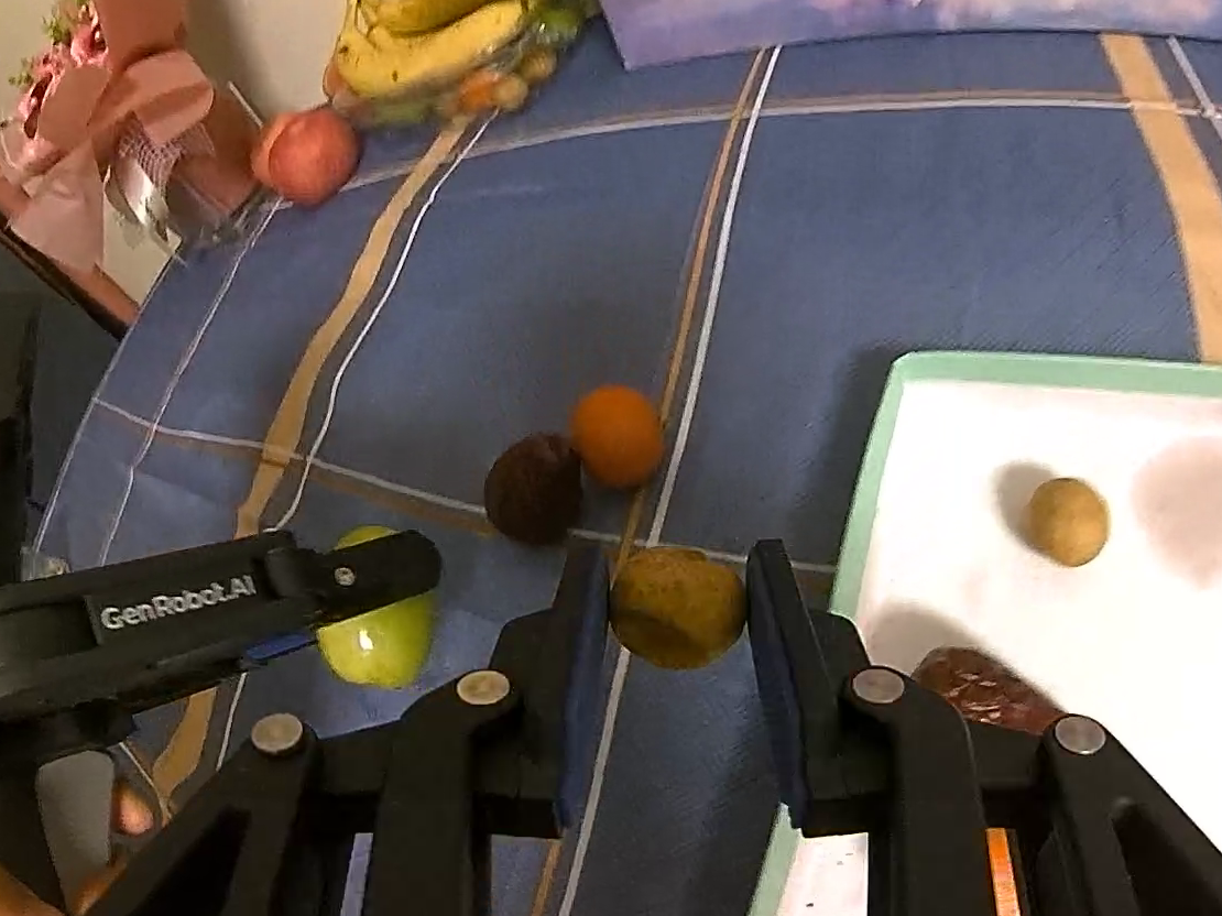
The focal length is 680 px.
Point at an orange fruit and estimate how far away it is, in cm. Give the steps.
Position in the image: (618, 435)
Endpoints: (617, 385), (617, 489)
Apparent size = 489 - 385 = 104 px
Physical size ≈ 3.5 cm
Distance from the camera = focal length * physical size / apparent size = 680 * 3.5 / 104 = 22.9 cm
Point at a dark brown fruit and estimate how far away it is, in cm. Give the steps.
Position in the image: (533, 487)
Endpoints: (483, 490), (584, 490)
Apparent size = 584 - 483 = 101 px
Physical size ≈ 3.5 cm
Distance from the camera = focal length * physical size / apparent size = 680 * 3.5 / 101 = 23.6 cm
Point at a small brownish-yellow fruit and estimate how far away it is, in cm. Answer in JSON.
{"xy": [675, 608], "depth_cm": 10.5}
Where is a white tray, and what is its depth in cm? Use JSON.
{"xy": [1212, 402], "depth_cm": 16.3}
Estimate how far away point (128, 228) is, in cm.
47.9
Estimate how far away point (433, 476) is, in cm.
28.0
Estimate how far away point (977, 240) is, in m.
0.239
